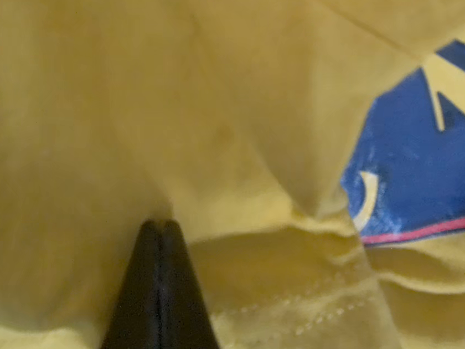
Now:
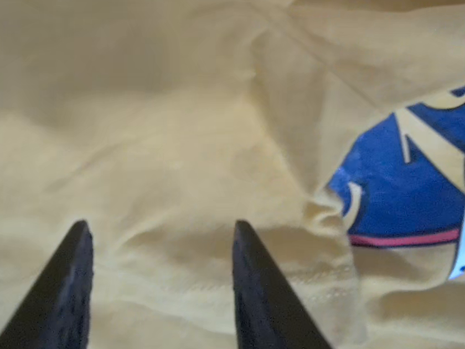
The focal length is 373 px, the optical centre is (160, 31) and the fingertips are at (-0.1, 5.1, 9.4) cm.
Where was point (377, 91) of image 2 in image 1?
[399, 23]
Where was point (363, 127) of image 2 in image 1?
[378, 88]
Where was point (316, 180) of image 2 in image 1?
[316, 190]
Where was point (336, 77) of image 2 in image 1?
[329, 10]
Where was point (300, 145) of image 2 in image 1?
[285, 136]
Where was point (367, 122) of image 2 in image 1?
[384, 79]
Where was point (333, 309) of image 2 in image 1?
[350, 329]
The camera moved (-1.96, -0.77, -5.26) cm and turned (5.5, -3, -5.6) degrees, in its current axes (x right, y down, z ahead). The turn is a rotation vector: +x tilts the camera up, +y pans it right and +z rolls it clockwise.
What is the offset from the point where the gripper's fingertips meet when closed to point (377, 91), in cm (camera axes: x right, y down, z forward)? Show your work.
Match in image 1: (399, 23)
Lens distortion: small
Without the rotation = (399, 23) rotated by (-5.5, 3, 5.6) degrees = (427, 85)
Shift in x = 427 - 377 = 50 px
Pixels from centre = 427 - 160 = 267 px
Depth = (focal length · move right - pixels from centre · move ahead) / shift = (373 · (-1.96) - 267 · (-5.26)) / 50 = (-731.08 - (-1404.42)) / 50 = 673.34 / 50 = 13.5 cm
Right of the camera ≈ 7.9 cm
Down from the camera ≈ 2.0 cm
Offset = (right, down, depth) - fingertips = (7.9, 2.0, 13.5) - (-0.1, 5.1, 9.4) = (8.0, -3.1, 4.1) cm
Between the fingers? no
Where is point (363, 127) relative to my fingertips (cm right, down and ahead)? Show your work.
Match in image 1: (378, 88)
Lens distortion: small
Without the rotation = (378, 88) rotated by (-5.5, 3, 5.6) degrees = (402, 151)
Shift in x = 402 - 363 = 39 px
Pixels from centre = 402 - 160 = 242 px
Depth = (focal length · move right - pixels from centre · move ahead) / shift = (373 · (-1.96) - 242 · (-5.26)) / 39 = (-731.08 - (-1272.92)) / 39 = 541.84 / 39 = 13.9 cm
Right of the camera ≈ 7.6 cm
Down from the camera ≈ 3.3 cm
Offset = (right, down, depth) - fingertips = (7.6, 3.3, 13.9) - (-0.1, 5.1, 9.4) = (7.7, -1.8, 4.5) cm
Between the fingers? no
